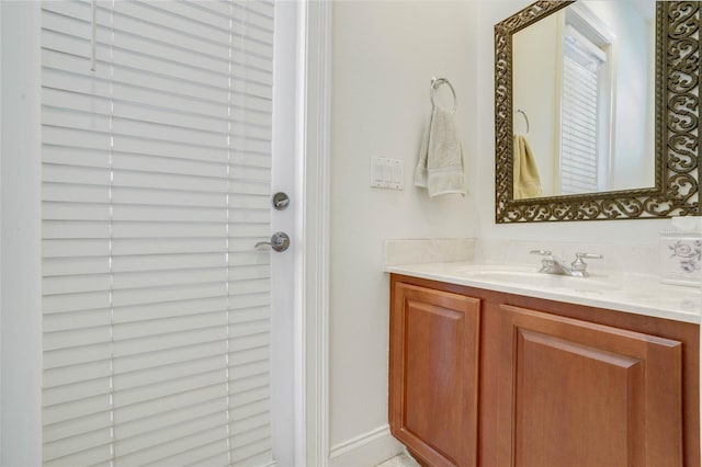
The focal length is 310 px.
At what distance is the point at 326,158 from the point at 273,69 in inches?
13.7

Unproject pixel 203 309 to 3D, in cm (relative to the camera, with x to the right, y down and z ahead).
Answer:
(-46, 24, 98)

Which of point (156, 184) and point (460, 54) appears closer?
point (156, 184)

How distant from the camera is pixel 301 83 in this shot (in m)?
1.10

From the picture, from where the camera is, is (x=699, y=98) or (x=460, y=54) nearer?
(x=699, y=98)

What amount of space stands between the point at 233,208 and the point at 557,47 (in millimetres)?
1421

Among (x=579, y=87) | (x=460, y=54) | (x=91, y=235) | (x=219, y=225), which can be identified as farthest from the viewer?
(x=460, y=54)

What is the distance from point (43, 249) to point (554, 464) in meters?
1.36

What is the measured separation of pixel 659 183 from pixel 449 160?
0.67 meters

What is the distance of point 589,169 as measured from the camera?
117 centimetres

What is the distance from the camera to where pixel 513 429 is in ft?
2.75

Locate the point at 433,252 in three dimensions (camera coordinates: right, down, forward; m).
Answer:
(0.37, 0.09, 1.42)

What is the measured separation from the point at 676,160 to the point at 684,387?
0.76m

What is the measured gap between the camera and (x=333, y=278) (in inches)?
46.0

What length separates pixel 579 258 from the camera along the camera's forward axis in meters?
1.12

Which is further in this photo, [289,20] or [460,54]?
[460,54]

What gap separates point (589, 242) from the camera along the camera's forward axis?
3.84 feet

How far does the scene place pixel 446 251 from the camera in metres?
1.46

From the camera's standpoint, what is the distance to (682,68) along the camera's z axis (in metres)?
0.95

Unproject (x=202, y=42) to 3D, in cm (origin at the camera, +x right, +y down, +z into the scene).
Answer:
(-46, -59, 96)

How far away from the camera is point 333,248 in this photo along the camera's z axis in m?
1.17

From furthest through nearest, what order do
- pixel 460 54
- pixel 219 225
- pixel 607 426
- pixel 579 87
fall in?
pixel 460 54, pixel 579 87, pixel 219 225, pixel 607 426

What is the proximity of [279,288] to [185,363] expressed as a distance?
35 centimetres
